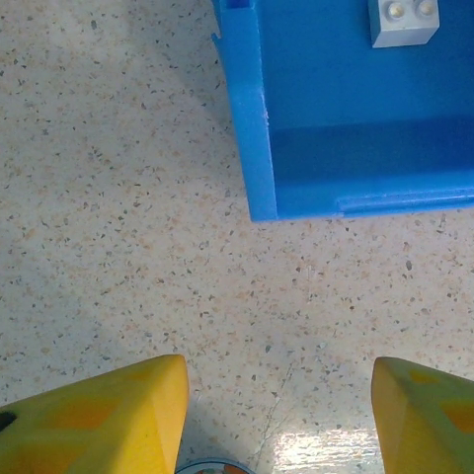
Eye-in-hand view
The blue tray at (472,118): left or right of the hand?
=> The answer is right.
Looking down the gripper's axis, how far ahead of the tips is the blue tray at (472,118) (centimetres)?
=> Roughly 16.3cm ahead of the tips.
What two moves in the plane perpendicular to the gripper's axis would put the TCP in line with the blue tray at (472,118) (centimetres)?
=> Move 11.1cm to the right and 3.3cm up.
